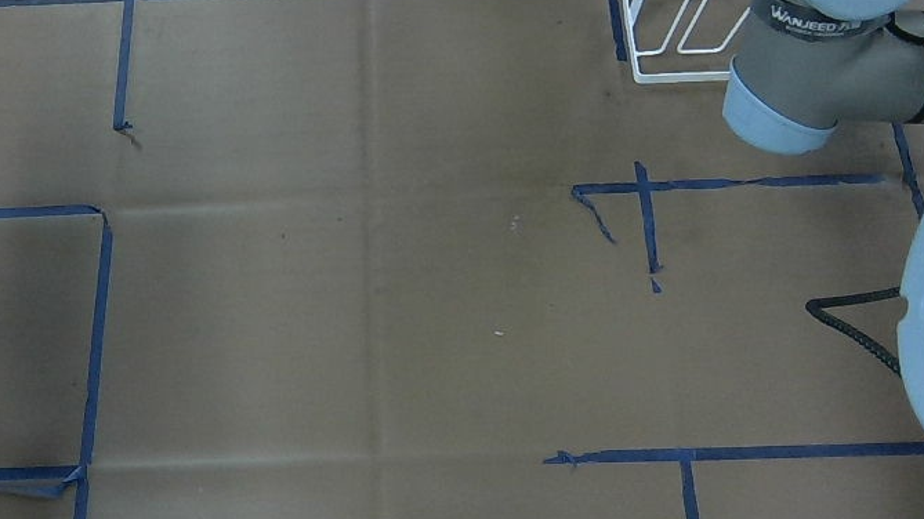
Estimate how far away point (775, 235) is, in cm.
84.9
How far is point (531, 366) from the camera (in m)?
0.813
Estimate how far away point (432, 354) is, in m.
0.824
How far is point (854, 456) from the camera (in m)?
0.768
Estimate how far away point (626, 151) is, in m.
0.892
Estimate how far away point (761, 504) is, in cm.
75.8
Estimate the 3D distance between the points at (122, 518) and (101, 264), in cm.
22.4
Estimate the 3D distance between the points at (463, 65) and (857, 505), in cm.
50.5
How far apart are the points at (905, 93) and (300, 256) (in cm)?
48.4
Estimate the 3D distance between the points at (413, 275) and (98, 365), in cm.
28.4
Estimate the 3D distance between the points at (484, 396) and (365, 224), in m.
0.187
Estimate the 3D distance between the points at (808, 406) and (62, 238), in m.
0.659
